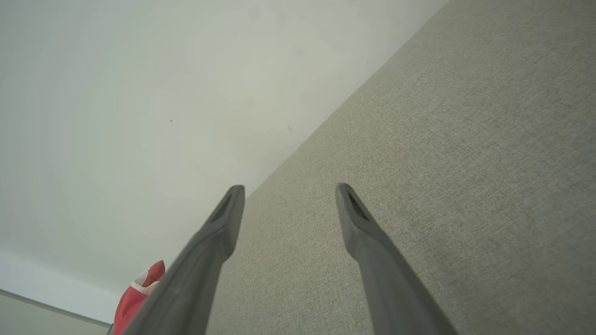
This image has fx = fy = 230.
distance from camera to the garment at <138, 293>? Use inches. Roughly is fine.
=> 18in
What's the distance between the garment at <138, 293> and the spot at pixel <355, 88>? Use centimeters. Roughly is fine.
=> 67cm
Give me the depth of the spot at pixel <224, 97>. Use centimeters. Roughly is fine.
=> 56cm
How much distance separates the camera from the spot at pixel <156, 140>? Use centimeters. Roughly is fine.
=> 61cm
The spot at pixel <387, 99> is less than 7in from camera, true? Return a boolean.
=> false
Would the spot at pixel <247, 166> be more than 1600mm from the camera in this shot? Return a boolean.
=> false
